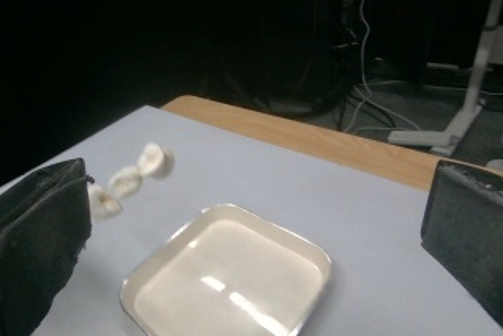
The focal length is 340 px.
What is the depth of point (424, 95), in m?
1.71
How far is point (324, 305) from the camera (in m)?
0.28
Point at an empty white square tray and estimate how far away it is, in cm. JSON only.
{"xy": [234, 280], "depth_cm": 31.5}
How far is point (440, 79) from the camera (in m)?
1.75
